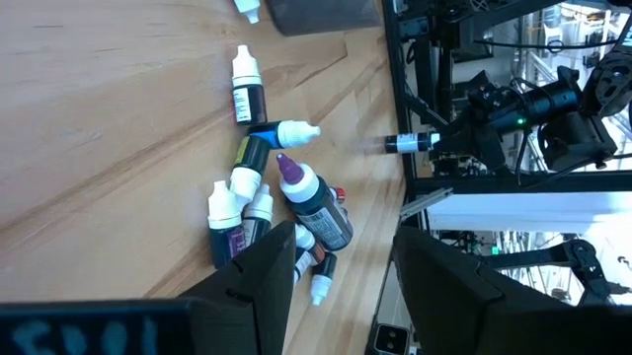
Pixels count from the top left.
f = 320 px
What direction, left or right, puts the gripper in line with the white cap located at (224, 211)?
The white cap located at (224, 211) is positioned to the gripper's left.

side-to-side offset of the small dark food coloring bottle located at (326, 269) from fingertips
Answer in millimeters.
Relative to the jaws, the side-to-side position of the small dark food coloring bottle located at (326, 269) is 5 mm to the left.

Quick check: fingertips to the white cap located at (224, 211), along the approach axis, how far? Answer in millimeters.
Looking down the gripper's axis, the fingertips are behind the white cap located at (224, 211) by 34 mm.

